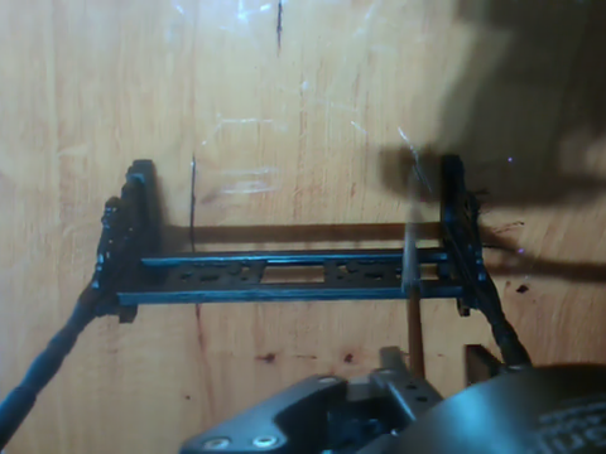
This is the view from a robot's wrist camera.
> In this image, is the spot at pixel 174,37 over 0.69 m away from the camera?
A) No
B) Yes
A
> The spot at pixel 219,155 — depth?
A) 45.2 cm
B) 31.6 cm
A
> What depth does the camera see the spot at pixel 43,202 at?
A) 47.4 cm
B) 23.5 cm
A
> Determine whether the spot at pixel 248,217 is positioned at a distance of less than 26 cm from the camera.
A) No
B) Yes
A
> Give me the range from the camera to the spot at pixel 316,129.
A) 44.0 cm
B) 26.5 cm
A
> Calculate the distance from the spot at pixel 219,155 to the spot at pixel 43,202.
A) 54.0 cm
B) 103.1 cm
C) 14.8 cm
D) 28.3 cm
C
